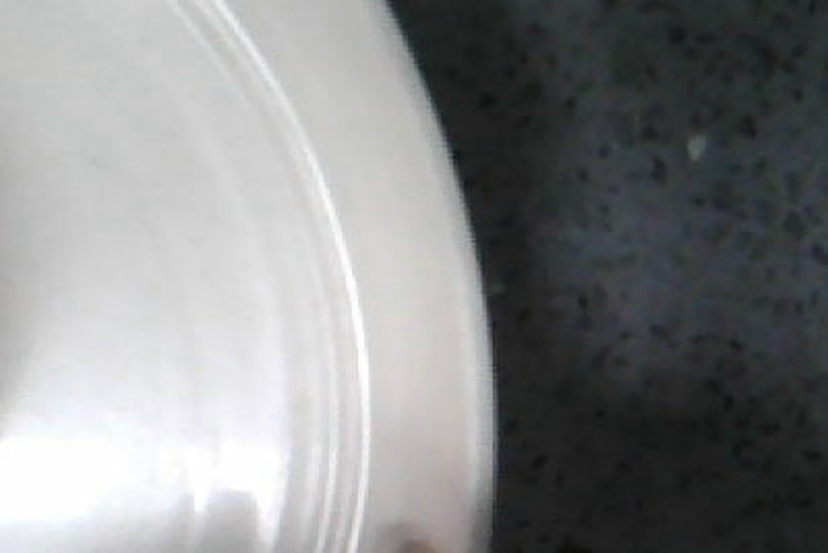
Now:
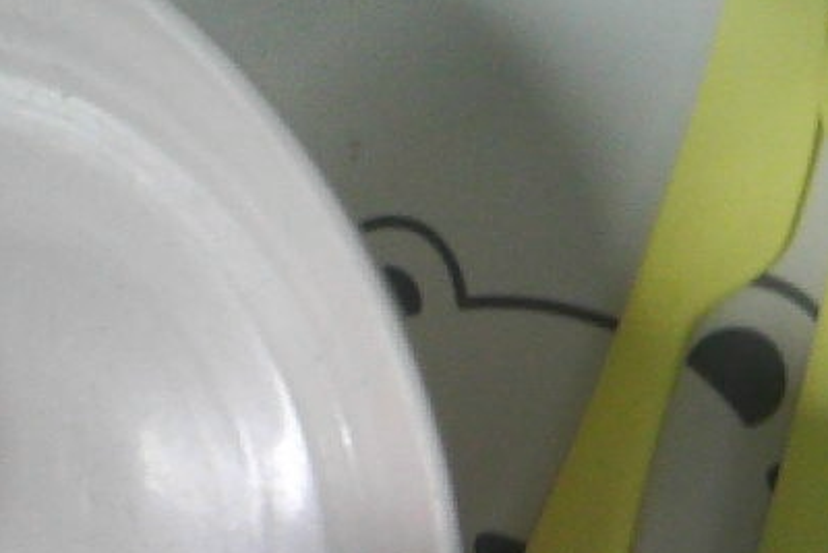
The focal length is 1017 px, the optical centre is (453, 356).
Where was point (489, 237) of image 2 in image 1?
out of view
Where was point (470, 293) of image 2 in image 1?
out of view
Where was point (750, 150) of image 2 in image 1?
out of view
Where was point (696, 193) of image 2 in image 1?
out of view
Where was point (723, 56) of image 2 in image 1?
out of view
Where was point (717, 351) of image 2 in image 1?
out of view
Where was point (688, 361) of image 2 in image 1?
out of view
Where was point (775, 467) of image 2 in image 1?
out of view
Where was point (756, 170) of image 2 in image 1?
out of view
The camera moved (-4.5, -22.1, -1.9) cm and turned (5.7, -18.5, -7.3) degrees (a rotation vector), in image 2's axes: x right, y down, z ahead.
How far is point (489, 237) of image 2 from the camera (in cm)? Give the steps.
In image 1: out of view, so can't triangulate
Depth by eye ~ 19.2 cm
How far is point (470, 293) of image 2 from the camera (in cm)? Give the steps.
In image 1: out of view, so can't triangulate
Depth by eye ~ 19.3 cm
